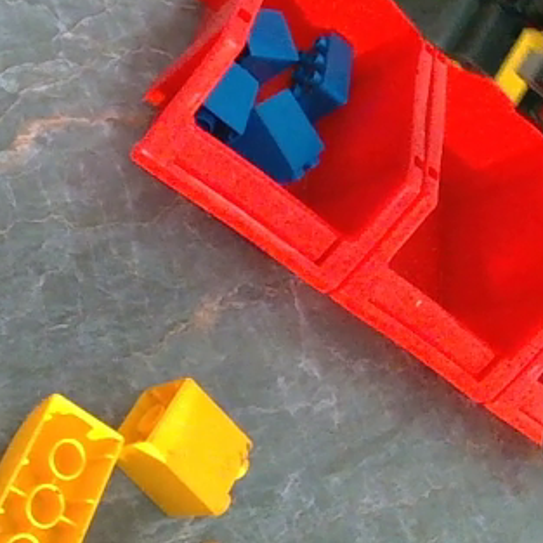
**Question:** Compute the depth of the yellow brick at (186, 453) in camera coordinates.
**Answer:** 24.6 centimeters

**Question:** how wide the yellow brick at (186, 453) is?
**Answer:** 5.0 centimeters

